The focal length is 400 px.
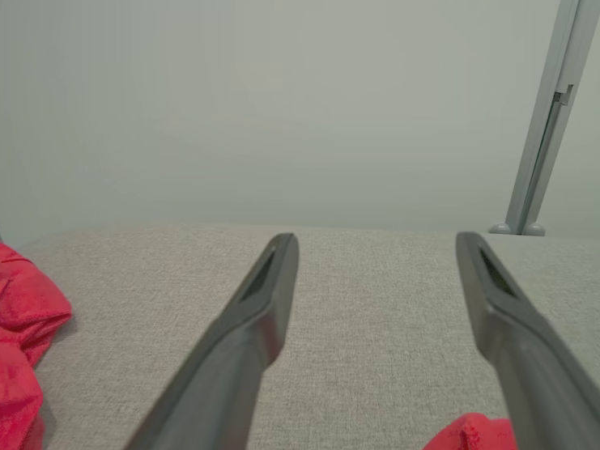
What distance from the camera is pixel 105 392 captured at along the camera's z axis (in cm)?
25.2

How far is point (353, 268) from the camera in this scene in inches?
13.94

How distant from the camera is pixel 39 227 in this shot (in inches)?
32.44

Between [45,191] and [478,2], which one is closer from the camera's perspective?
[478,2]

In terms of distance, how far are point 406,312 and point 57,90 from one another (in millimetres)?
667

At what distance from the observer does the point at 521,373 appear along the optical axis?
64mm

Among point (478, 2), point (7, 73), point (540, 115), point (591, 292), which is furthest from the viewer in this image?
point (7, 73)

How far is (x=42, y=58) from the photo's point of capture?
0.675 meters

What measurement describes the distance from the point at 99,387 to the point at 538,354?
25.8 cm

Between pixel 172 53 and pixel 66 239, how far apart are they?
33.8 centimetres

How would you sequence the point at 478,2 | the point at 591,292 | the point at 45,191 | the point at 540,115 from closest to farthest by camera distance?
the point at 591,292
the point at 478,2
the point at 540,115
the point at 45,191

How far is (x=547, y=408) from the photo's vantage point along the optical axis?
0.184 feet

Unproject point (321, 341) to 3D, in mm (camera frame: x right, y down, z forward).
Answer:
(16, 79, 272)

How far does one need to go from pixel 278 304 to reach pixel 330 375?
0.177m

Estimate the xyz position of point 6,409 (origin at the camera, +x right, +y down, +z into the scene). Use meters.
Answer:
(-0.138, 0.088, 0.217)

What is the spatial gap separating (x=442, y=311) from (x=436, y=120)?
43.4 cm

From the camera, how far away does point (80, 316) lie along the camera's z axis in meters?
0.318

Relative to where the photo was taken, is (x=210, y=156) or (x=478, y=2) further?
(x=210, y=156)

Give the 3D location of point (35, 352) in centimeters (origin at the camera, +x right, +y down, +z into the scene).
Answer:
(-16.1, 7.9, 28.0)

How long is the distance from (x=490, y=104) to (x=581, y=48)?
0.553ft

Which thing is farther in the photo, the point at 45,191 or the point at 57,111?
the point at 45,191

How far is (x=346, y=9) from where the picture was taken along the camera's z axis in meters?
0.576

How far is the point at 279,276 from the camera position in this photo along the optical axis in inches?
3.55
